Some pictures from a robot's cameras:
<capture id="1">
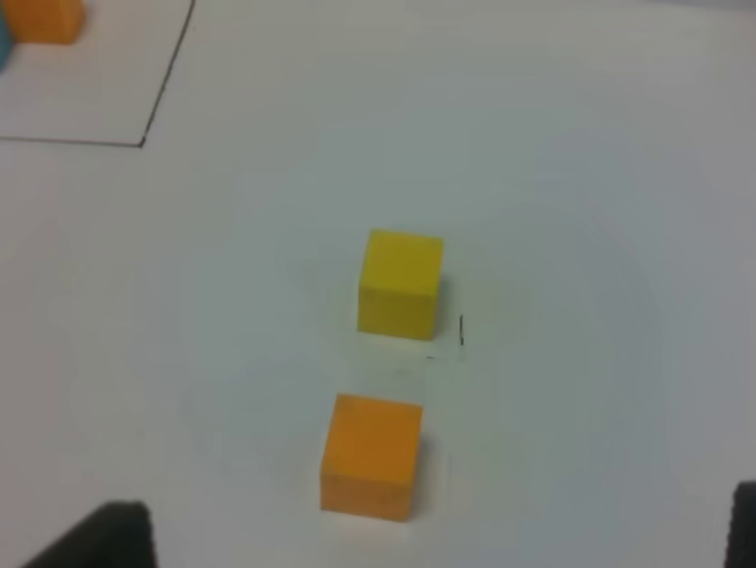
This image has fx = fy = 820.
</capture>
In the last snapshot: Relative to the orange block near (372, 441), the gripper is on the right.
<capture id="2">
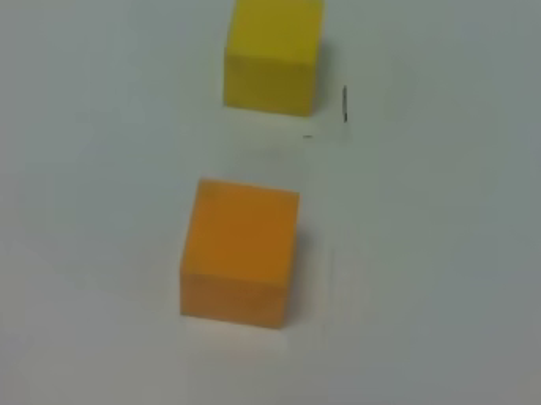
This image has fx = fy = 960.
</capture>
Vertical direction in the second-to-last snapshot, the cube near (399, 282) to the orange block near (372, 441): down.
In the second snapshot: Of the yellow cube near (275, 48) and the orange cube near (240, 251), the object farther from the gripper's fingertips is the yellow cube.
